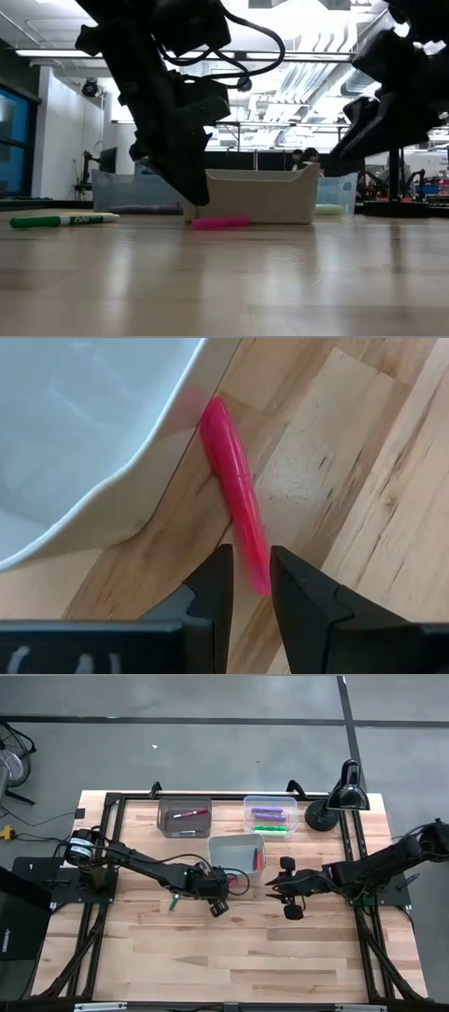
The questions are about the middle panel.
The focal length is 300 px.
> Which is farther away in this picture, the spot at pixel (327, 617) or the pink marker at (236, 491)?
pink marker at (236, 491)
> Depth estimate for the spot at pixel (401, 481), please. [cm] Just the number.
14.1
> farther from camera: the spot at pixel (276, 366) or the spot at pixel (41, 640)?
spot at pixel (276, 366)
